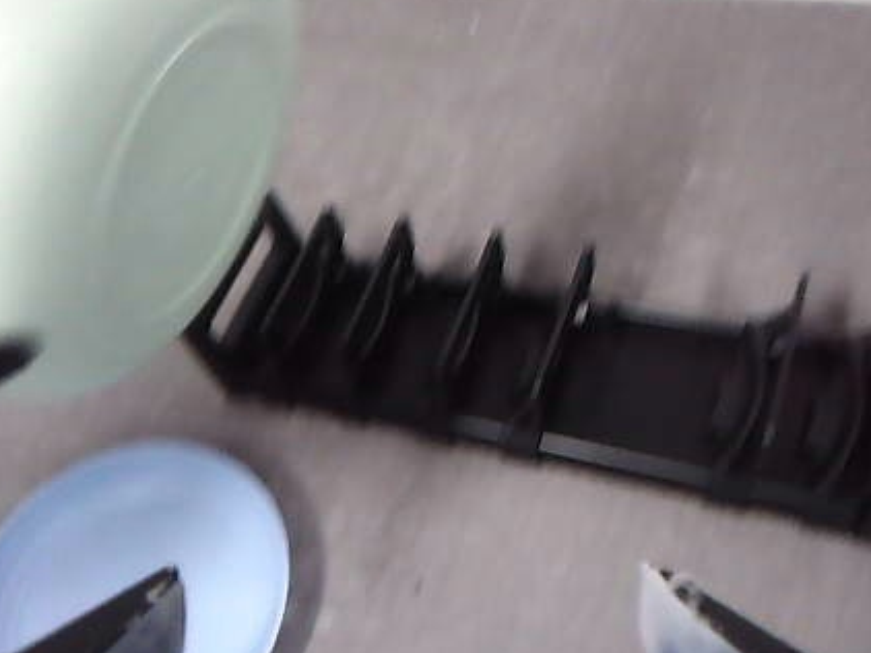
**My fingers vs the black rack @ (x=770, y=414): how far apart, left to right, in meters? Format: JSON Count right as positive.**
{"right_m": 0.179}

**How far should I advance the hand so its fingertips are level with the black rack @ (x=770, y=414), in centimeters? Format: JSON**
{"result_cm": 34.1}

